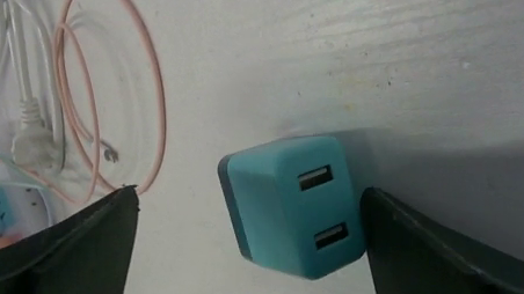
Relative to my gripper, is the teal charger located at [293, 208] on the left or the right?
Should be right.
